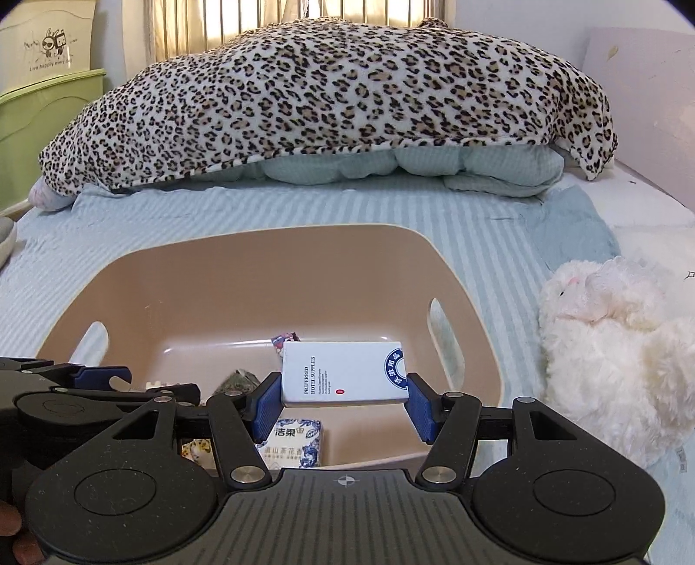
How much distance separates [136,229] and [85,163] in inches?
14.74

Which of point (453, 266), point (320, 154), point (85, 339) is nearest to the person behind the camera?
point (85, 339)

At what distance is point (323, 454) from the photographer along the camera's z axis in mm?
225

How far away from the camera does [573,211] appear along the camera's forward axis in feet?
1.585

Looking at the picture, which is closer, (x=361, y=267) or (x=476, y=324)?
(x=476, y=324)

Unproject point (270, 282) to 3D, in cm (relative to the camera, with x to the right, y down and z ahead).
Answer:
(-6.7, -2.0, 28.1)

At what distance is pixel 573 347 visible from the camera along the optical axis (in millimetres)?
196

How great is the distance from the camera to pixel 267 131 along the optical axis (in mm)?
557

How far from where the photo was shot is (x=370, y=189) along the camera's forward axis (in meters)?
0.617

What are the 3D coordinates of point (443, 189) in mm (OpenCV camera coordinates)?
(203, -245, 634)

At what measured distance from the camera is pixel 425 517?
0.151 feet

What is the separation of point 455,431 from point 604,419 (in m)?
0.174

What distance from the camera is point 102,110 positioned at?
0.555 metres

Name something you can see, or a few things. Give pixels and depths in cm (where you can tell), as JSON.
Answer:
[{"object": "white plush toy", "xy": [617, 348], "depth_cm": 18.1}, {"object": "blue-white tissue pack", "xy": [296, 441], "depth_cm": 20.8}, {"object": "pale headboard panel", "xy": [643, 100]}, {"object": "leopard-print blanket", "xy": [330, 100], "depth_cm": 50.7}]

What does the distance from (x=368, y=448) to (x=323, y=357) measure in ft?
0.426

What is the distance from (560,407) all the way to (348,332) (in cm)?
20.0

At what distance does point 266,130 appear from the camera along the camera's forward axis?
0.556 meters

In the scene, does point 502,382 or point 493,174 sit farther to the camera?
point 493,174
